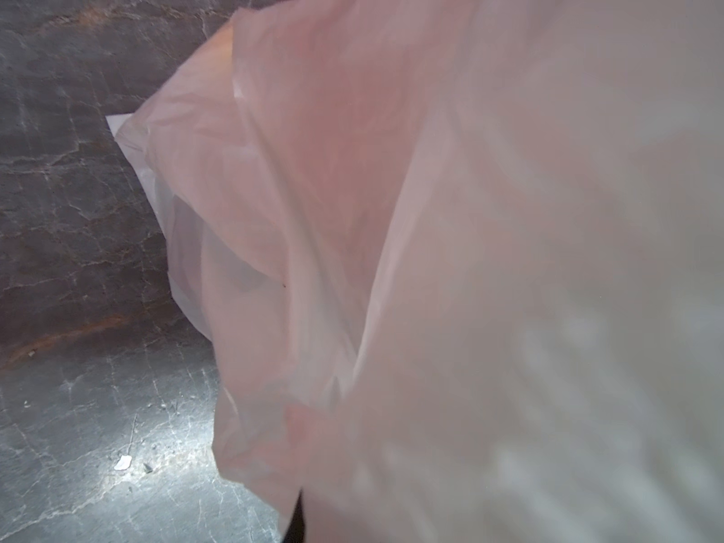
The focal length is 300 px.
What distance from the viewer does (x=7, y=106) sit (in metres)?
0.146

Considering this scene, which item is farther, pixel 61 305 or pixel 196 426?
pixel 196 426

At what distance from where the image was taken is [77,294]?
0.157 meters

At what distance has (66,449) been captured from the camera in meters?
0.152

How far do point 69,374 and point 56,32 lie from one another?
18.2cm

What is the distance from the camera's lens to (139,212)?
17.2cm

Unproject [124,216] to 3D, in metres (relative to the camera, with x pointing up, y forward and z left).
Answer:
(0.030, 0.169, 0.142)

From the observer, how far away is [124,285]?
167 millimetres

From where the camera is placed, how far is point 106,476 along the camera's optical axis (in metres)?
0.160

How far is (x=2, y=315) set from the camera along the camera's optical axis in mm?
142

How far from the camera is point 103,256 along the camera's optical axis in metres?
0.163

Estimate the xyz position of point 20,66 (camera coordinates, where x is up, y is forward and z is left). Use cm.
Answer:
(10.6, 14.9, 18.8)

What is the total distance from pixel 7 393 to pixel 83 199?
0.338ft

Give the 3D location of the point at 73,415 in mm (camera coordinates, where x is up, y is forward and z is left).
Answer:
(-74, 154, 159)

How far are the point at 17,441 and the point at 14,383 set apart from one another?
0.029m

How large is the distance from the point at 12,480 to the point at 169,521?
3.22 inches

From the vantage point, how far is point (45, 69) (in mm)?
154

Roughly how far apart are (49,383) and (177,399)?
2.53 inches

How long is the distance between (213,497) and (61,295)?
14.4cm
